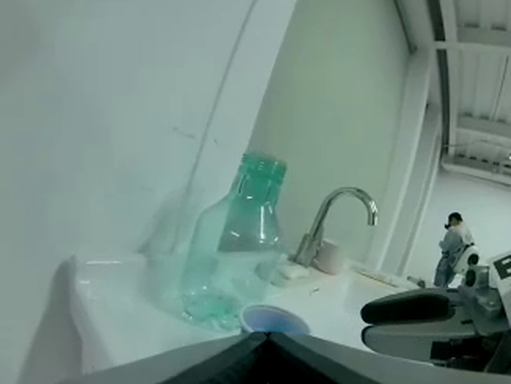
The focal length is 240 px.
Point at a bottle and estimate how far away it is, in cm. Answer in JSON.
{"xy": [233, 249], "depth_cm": 29.8}
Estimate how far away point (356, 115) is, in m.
1.12
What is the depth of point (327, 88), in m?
0.86
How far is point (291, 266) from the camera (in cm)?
54.4
